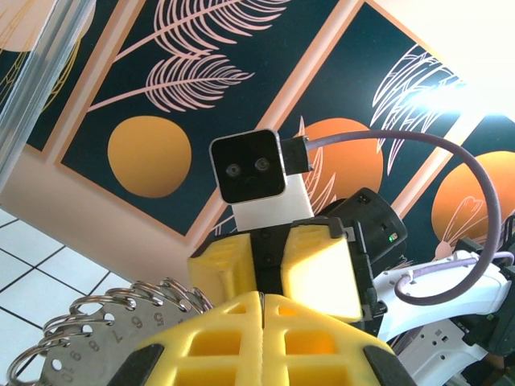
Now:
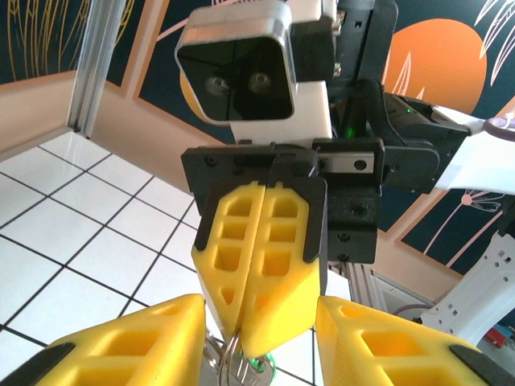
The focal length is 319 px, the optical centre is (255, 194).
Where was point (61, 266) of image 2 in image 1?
out of view
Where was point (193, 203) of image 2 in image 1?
[108, 275]
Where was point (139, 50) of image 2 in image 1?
[67, 118]
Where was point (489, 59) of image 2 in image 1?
[384, 154]
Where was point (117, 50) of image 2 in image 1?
[43, 116]
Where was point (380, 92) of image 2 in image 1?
moved
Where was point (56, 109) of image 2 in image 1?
out of view
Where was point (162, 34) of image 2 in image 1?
[95, 105]
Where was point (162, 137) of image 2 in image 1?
[82, 205]
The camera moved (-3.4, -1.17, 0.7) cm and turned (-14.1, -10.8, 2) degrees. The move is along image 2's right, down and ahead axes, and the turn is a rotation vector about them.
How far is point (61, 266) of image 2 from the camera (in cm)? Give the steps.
In image 1: out of view, so can't triangulate
Depth by eye ≈ 43.1 cm
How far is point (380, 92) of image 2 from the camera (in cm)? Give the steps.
In image 1: it moved, so can't triangulate
Depth by eye ≈ 21.1 cm
